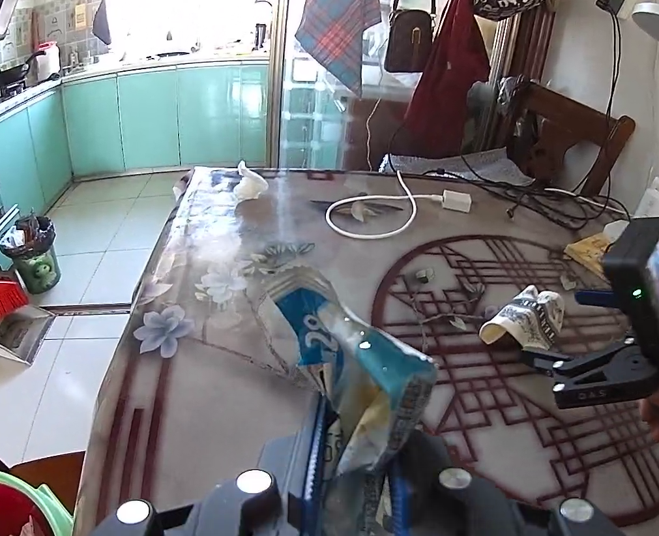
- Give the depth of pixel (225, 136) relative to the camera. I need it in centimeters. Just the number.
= 246.5
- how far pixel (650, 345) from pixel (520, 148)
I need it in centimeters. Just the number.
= 96.0
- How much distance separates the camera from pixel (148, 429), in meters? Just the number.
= 0.266
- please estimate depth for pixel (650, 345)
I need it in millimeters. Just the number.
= 197
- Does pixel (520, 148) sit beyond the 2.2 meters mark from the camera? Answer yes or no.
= No.
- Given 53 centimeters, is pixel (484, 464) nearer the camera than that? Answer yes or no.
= Yes.
